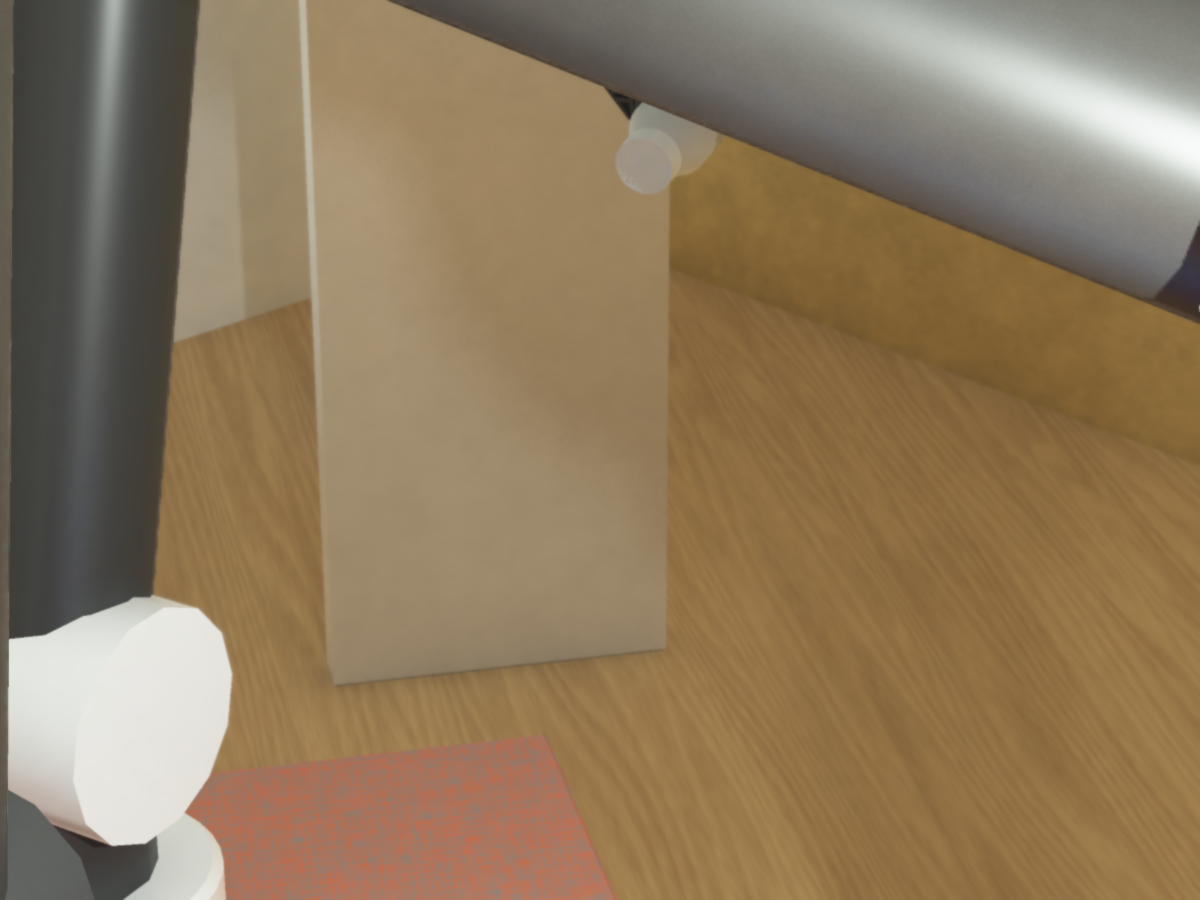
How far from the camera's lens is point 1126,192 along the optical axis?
72.7 centimetres

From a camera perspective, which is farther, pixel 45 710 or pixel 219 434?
pixel 219 434

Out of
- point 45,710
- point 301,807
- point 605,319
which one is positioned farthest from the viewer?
point 605,319

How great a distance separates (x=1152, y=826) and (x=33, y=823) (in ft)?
6.429

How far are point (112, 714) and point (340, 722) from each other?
1782mm

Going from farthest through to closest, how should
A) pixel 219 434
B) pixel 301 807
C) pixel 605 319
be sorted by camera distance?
pixel 219 434 > pixel 605 319 > pixel 301 807

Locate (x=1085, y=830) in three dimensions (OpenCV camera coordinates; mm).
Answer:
(429, 337, 2807)

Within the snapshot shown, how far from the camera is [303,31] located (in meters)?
2.799

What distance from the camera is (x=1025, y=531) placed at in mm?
3356

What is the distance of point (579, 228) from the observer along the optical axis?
114.50 inches

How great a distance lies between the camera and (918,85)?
728 mm

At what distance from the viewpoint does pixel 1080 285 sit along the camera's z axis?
3.557 metres

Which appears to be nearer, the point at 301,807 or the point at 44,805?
the point at 44,805

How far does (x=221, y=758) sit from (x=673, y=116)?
147.7cm

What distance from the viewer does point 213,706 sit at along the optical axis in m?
1.269

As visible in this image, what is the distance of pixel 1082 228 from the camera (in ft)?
2.415

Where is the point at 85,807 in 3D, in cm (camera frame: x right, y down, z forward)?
(-19.6, 13.6, 121.0)

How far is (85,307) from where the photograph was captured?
1.188 meters

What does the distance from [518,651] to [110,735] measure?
1.866 meters

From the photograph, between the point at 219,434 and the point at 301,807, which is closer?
the point at 301,807

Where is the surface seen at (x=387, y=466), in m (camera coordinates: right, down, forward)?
(-0.198, 0.015, 2.962)

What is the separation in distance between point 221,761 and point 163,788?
1685mm

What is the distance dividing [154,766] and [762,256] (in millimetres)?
2730
